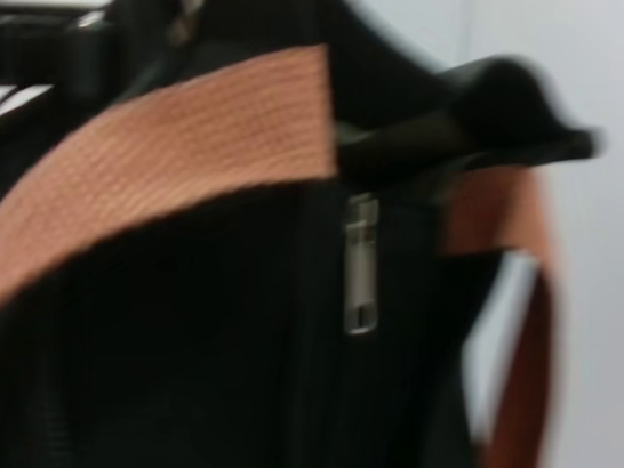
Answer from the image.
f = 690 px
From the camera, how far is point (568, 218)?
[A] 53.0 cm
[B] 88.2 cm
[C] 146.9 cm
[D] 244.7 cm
[A]
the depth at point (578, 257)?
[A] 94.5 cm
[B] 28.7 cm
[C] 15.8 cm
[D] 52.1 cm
[D]
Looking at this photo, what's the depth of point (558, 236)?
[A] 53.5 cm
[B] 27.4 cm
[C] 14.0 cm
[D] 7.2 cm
[A]
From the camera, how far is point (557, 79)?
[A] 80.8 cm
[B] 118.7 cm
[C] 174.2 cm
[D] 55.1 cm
[D]
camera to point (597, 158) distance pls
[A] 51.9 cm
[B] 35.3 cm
[A]
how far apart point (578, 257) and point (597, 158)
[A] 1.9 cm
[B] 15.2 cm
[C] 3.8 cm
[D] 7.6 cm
[D]
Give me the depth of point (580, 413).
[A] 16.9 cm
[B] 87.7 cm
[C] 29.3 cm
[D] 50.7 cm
[D]
